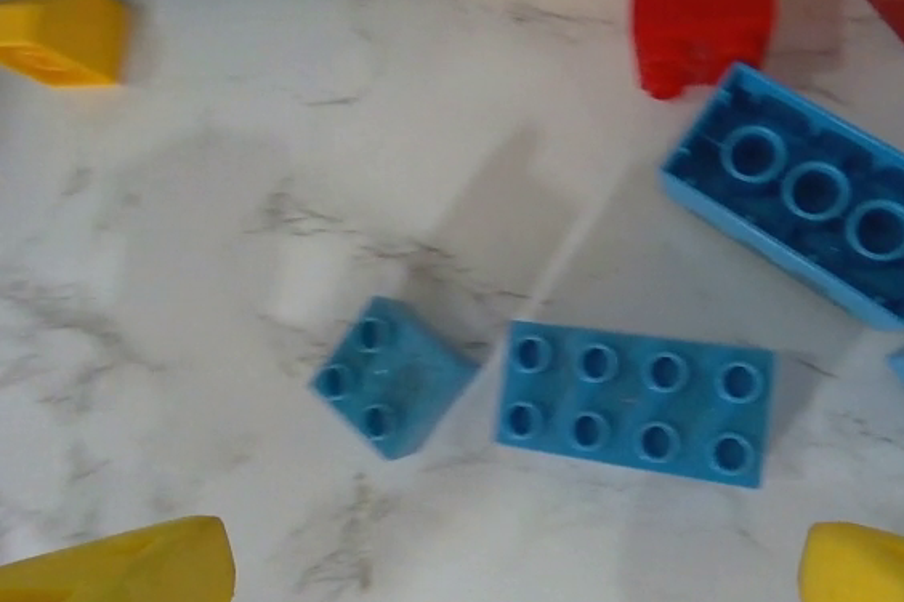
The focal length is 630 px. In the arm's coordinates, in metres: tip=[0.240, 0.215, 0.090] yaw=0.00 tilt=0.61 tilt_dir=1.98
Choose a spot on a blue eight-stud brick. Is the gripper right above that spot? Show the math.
Blue eight-stud brick: pixel (633, 404)
Spot straight below the gripper: (597, 480)
Gap right in the image ~ 0.012 m
Gap up in the image ~ 0.021 m
Image right, in the arm's axes = (cos(yaw), sin(yaw)) = (cos(0.00), sin(0.00)) = (1.000, 0.000)
Image up, in the arm's axes = (-sin(yaw), cos(yaw)) = (0.000, 1.000)
Move = gap right * image right + gap up * image up = 0.012 * (1.000, 0.000) + 0.021 * (0.000, 1.000) = (0.012, 0.021) m
Target = tip + move = (0.240, 0.215) + (0.012, 0.021) = (0.252, 0.236) m
Distance to move = sqrt(0.012**2 + 0.021**2) = 0.024 m
Lined up (within 0.02 m)? 0.024 >= 0.02, so no
